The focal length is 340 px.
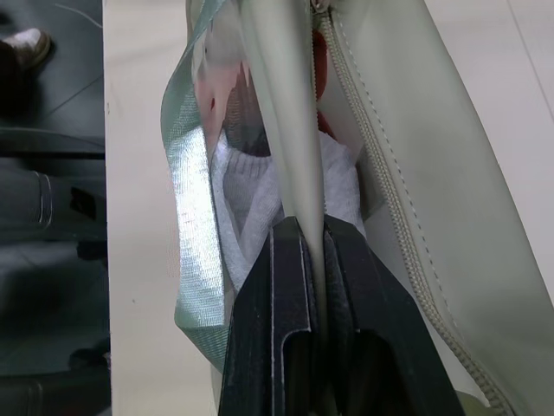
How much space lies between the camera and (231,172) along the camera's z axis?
5.47 inches

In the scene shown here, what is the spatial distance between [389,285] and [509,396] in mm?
40

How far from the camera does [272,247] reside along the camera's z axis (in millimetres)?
73

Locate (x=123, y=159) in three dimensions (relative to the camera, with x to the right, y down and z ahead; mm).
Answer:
(-112, -36, 256)

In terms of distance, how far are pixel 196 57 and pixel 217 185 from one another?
0.063 metres

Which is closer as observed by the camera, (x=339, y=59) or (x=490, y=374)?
(x=490, y=374)

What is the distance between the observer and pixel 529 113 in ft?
1.026

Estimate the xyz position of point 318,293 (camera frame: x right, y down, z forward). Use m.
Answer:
(0.010, 0.018, 0.072)

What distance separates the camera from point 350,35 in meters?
0.108

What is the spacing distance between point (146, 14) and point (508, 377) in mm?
342

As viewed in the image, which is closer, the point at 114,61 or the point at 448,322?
the point at 448,322

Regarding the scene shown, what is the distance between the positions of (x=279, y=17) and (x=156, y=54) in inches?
9.38

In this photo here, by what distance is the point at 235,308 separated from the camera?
62 millimetres

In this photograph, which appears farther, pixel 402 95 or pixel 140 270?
pixel 140 270

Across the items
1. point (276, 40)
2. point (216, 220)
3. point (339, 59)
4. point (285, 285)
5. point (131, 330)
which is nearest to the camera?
point (285, 285)

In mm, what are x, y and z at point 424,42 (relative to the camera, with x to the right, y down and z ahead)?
(45, -49, 101)

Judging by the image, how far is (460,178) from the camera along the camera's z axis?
0.089 m

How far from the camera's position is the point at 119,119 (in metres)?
0.265

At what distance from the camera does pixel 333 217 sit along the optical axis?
8.1 cm

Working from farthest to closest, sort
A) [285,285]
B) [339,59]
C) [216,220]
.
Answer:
1. [216,220]
2. [339,59]
3. [285,285]

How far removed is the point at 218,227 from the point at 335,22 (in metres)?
0.086

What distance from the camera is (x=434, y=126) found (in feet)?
0.305

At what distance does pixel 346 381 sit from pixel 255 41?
82mm
